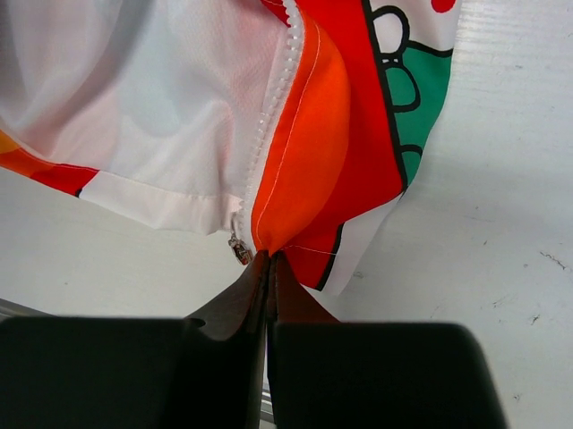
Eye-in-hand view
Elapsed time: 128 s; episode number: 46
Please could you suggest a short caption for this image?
Gripper at colorful zippered fabric
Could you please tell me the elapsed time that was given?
The elapsed time given is 128 s.
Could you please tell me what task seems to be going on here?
The gripper seems to be grasping or handling a piece of zippered fabric.
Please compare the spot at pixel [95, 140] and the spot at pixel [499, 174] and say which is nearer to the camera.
The spot at pixel [499, 174]
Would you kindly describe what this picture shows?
A dark gripper is at the edge of a colorful piece of fabric with a white zipper, lying on a pale, scuffed surface.
